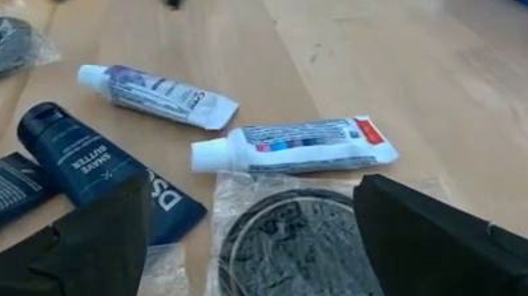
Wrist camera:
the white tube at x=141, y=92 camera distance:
0.258 m
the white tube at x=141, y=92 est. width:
0.024 m
